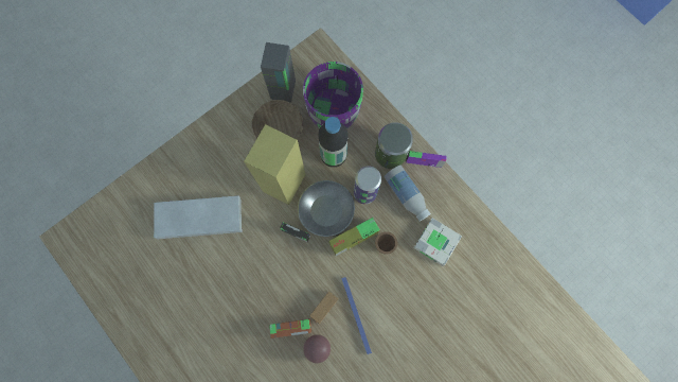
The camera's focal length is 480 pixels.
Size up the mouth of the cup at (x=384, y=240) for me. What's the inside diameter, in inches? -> 1.5 inches.
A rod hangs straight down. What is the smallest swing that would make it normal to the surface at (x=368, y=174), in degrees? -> 1 deg.
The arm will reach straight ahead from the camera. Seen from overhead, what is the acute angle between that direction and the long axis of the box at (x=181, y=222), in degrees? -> 85 deg.
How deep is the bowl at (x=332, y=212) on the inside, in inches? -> 1.1 inches.
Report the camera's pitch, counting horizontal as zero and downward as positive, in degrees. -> 76 deg.
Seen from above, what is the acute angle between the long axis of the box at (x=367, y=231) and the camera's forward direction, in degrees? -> 61 deg.
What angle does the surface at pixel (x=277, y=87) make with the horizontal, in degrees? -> 90 deg.
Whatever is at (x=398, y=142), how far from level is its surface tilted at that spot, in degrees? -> 0 deg.
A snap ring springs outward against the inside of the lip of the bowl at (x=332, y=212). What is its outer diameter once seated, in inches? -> 4.8 inches.
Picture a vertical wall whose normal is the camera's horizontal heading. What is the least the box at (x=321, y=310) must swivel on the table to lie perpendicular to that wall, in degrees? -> 38 deg.
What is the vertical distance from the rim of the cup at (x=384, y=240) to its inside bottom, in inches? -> 1.4 inches.
